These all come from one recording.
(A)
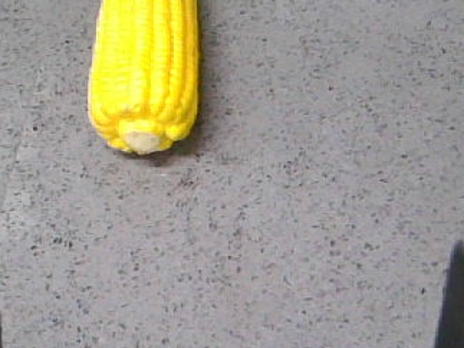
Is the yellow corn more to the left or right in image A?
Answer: left
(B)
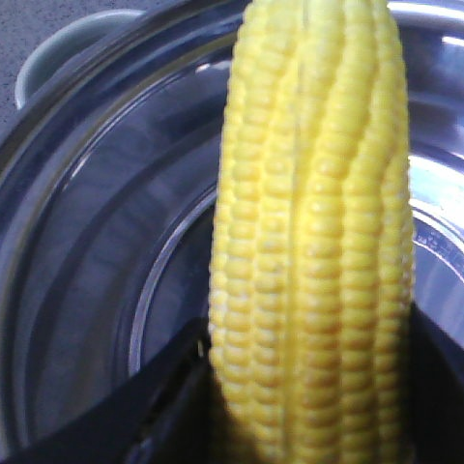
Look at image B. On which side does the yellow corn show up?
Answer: right
